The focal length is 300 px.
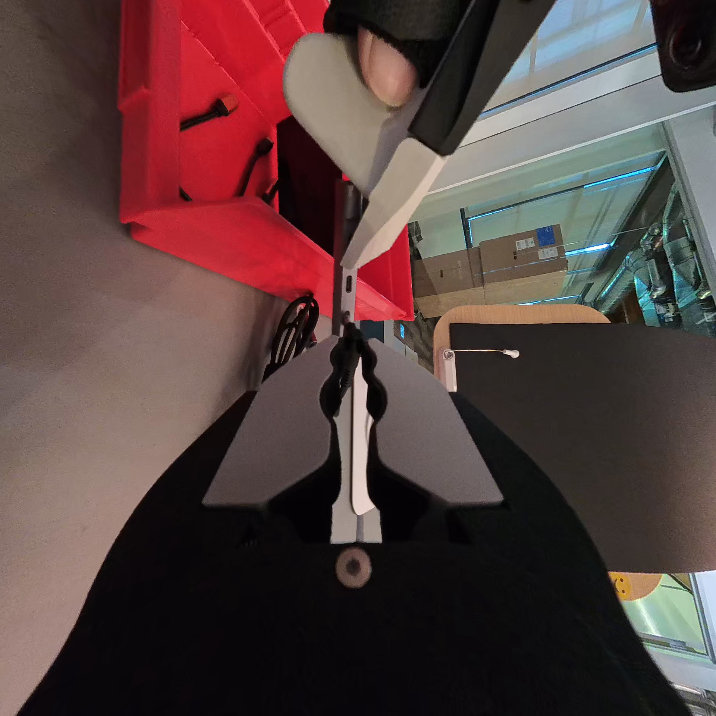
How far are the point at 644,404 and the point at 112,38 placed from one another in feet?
1.986

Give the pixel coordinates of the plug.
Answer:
(348,348)

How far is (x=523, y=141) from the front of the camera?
2.766 m

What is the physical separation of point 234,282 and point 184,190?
0.071 m

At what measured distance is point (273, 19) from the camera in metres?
0.232

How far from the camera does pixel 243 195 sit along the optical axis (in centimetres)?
26.8

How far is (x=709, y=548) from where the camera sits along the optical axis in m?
0.343

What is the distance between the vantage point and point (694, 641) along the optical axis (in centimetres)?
274.5

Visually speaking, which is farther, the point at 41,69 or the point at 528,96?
the point at 528,96

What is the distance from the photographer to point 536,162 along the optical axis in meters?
2.956

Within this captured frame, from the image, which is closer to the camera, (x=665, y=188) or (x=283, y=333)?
(x=283, y=333)

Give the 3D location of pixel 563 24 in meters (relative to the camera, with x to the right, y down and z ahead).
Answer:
(1.501, -2.432, 2.193)

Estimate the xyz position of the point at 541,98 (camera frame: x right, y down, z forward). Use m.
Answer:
(1.579, -2.230, 2.583)

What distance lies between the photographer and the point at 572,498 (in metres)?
0.346

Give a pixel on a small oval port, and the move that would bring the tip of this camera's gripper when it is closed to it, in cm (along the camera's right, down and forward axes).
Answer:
(349,282), offset (-0.3, -2.9, -0.1)

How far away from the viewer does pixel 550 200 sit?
3846 millimetres

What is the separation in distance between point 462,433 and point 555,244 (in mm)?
3472

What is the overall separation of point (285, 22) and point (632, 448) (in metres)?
0.554

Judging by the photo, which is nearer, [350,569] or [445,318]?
[350,569]
